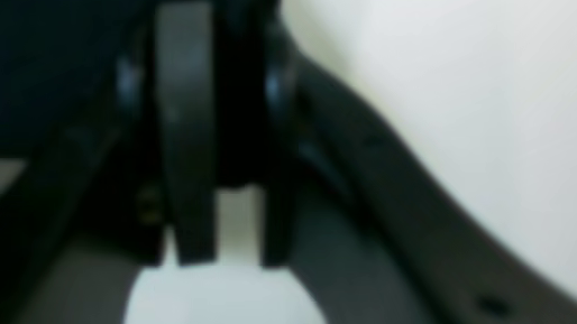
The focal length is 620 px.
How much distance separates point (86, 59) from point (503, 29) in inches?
6.08

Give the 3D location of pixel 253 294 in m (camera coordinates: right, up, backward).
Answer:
(-0.011, -0.038, -0.183)

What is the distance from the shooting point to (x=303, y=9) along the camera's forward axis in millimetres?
191

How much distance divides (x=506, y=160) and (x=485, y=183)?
0.51 inches

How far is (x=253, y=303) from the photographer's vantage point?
18.3 cm

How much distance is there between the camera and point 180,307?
173 millimetres

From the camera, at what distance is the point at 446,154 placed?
215 millimetres

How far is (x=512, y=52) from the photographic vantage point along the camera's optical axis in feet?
0.754

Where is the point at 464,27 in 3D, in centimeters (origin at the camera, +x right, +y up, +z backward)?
(6.1, 4.8, -22.0)

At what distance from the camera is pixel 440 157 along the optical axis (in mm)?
214

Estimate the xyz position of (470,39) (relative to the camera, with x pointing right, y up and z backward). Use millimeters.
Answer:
(64, 44, -221)

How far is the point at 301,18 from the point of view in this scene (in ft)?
0.624

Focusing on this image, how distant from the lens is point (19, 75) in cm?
13.8

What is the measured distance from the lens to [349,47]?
198mm
